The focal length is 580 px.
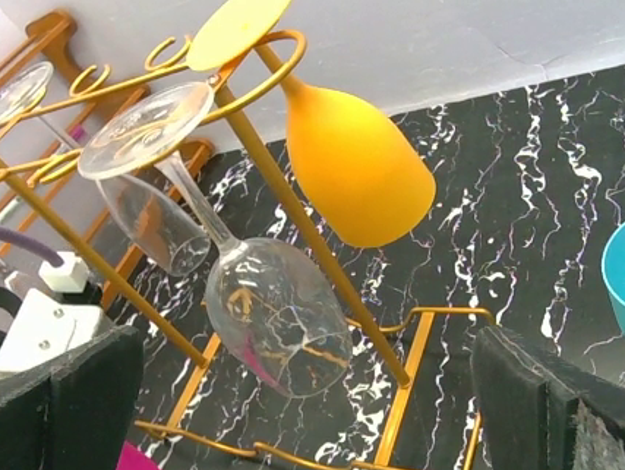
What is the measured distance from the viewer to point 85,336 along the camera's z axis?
0.301m

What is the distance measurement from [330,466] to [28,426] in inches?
17.39

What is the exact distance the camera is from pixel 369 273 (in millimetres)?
633

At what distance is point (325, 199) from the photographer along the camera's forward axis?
1.228 ft

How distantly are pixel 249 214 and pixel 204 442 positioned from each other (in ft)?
1.179

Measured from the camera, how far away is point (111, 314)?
0.822 metres

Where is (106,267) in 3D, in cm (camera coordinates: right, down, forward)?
(-17.6, 2.8, 50.0)

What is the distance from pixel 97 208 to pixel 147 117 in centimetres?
79.1

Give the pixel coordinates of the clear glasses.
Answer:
(272, 311)

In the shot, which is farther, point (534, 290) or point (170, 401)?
point (170, 401)

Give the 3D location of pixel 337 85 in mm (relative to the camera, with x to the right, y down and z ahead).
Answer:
(37, -215, 847)

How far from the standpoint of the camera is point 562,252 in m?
0.528

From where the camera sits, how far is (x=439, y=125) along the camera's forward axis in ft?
2.473

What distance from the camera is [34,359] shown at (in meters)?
0.292

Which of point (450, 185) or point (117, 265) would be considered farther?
point (117, 265)

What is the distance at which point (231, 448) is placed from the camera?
546 millimetres

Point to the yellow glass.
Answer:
[353,172]

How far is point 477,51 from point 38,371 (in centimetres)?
73.0

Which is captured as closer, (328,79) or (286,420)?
(286,420)
